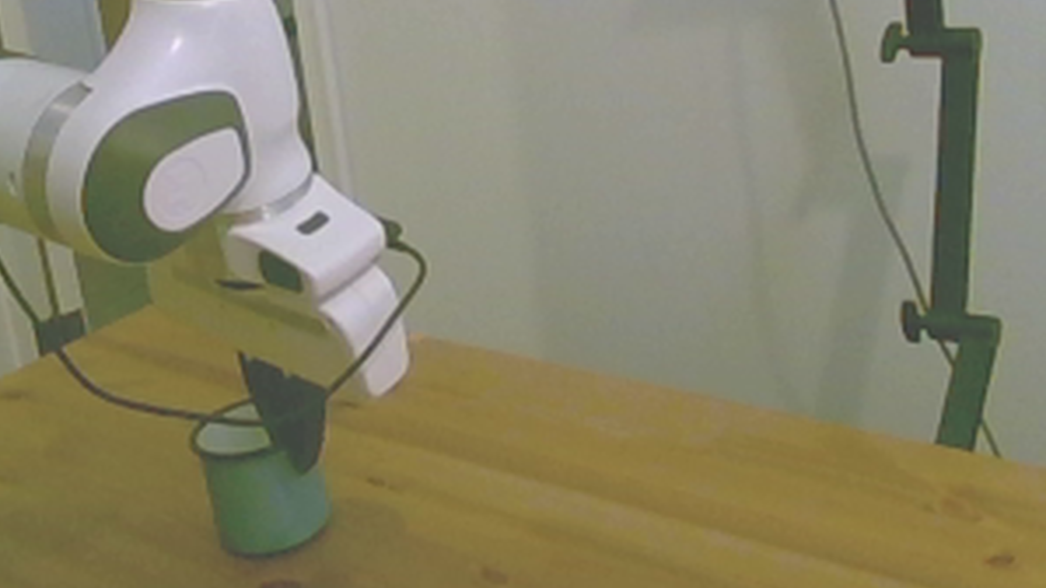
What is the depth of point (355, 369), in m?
0.804
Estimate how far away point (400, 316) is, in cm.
81.1
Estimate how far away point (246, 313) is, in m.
0.857
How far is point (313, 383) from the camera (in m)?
0.882
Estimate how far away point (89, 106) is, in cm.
70.8
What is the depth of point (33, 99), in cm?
73.2
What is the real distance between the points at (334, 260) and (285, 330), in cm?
8.3
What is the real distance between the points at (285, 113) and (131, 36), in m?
0.099
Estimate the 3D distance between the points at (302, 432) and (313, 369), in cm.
7.8
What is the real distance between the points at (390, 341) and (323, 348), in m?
0.042
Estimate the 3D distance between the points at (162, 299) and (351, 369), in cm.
17.3
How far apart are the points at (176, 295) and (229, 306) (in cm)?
5.4
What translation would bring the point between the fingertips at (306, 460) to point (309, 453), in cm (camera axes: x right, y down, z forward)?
0.3, -0.8, -1.5
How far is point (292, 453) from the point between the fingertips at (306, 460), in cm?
1.9
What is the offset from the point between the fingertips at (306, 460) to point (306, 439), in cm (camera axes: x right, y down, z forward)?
0.2, -2.0, -2.5
